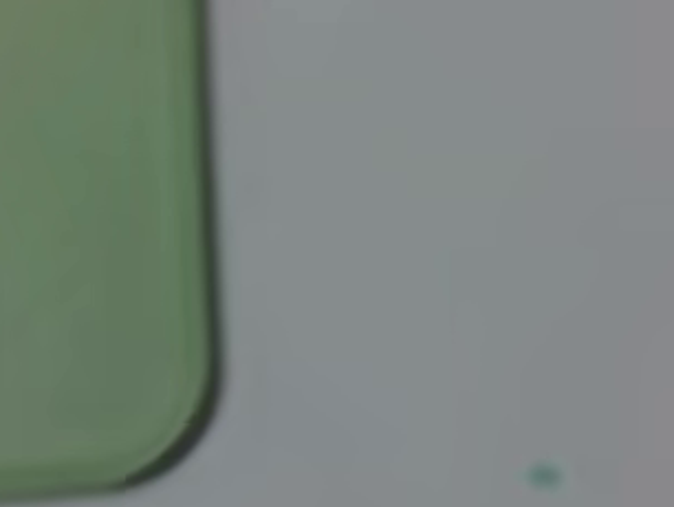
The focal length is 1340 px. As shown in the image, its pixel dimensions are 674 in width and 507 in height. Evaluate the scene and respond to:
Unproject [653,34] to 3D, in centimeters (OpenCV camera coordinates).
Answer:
(9.9, -6.9, 42.5)

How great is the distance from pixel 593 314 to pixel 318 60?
113mm

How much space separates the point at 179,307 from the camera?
0.386 m

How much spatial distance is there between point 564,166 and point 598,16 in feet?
0.165

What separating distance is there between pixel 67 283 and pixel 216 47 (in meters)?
0.085

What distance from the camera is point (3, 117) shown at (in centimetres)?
38.9

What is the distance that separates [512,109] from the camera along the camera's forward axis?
0.415 m

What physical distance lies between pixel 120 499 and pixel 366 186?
11.7 centimetres

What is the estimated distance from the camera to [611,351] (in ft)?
1.330

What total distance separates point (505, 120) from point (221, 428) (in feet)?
0.419

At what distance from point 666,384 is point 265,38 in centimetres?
15.8

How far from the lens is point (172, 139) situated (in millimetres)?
395

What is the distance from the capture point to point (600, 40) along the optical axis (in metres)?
0.422

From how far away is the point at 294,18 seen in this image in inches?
16.14

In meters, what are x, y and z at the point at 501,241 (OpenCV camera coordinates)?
(0.049, -0.004, 0.407)

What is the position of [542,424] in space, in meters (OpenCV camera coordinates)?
(0.060, 0.050, 0.399)

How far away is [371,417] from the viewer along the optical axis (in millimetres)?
392

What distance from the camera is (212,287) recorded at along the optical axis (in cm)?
39.2
